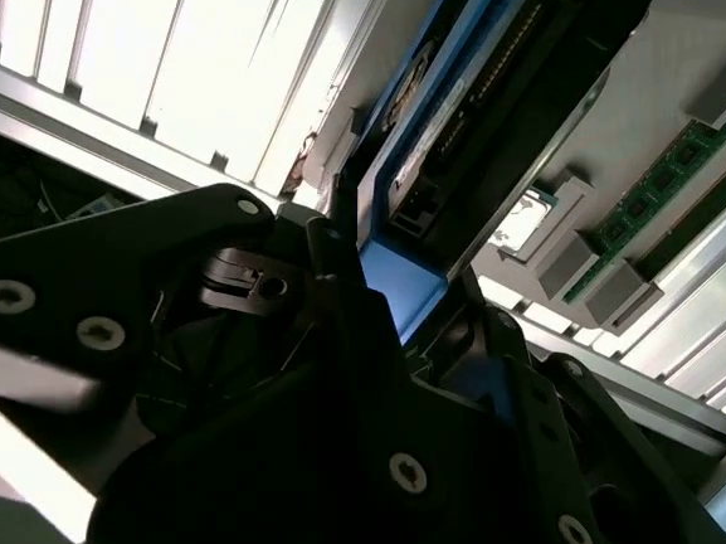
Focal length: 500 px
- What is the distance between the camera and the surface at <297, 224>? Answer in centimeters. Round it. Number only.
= 12
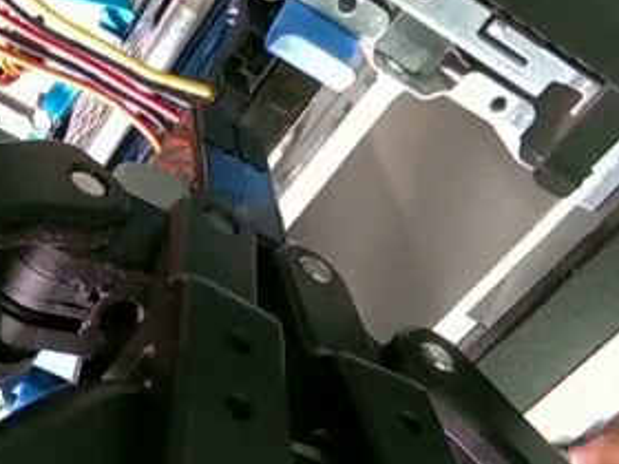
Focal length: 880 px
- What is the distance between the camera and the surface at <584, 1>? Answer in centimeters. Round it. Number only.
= 15
